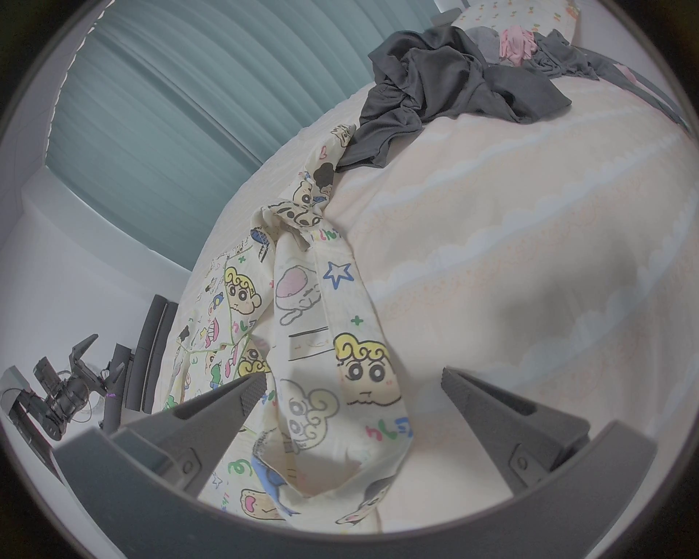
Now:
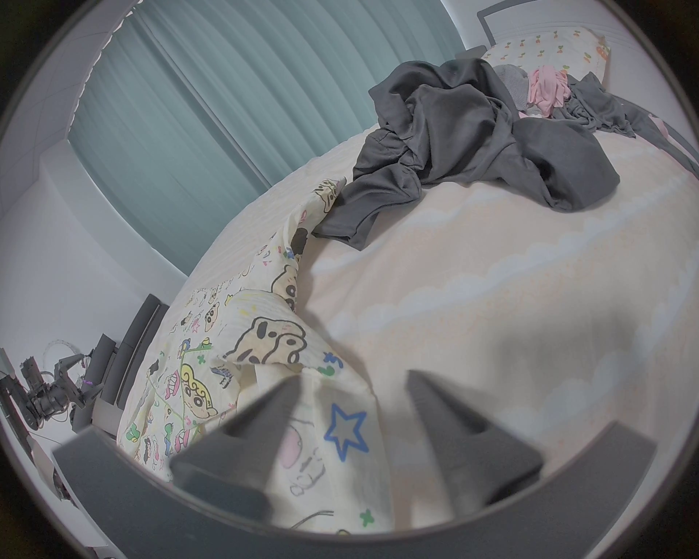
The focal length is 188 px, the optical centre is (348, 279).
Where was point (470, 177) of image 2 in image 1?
[456, 110]
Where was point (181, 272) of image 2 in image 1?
[185, 269]
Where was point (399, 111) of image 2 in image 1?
[396, 68]
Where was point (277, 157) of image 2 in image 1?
[264, 134]
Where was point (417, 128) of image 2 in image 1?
[412, 79]
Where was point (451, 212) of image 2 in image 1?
[447, 133]
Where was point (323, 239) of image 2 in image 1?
[346, 170]
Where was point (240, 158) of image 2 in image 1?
[227, 141]
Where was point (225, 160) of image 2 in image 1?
[213, 145]
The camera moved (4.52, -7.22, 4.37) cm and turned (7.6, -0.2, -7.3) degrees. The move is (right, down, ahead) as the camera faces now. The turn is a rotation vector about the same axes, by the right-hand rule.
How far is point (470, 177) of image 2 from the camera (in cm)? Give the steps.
Same point in image 1: (456, 110)
Lens distortion: too large to triangulate
Depth by eye ≈ 14.5 cm
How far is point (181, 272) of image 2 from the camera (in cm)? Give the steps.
Same point in image 1: (185, 269)
Lens distortion: too large to triangulate
Depth by eye ≈ 184.3 cm
